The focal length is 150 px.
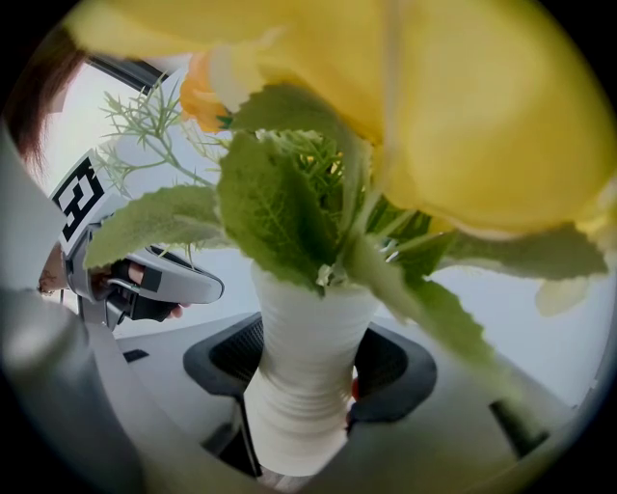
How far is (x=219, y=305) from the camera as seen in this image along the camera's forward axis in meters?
0.337

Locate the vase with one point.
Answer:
(311, 327)
